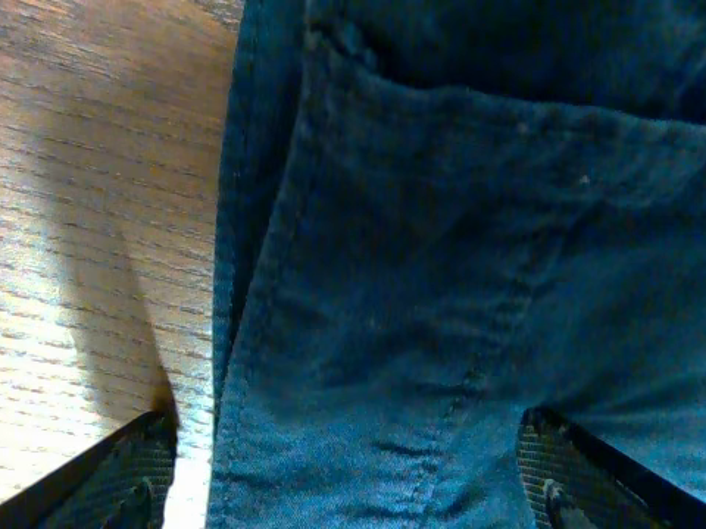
What distance along the pointing axis separates the jaws from the blue cloth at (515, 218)?
about 1.1 centimetres
Tell me the sideways distance I'd have to cover to line up with the blue cloth.
3.1 centimetres right
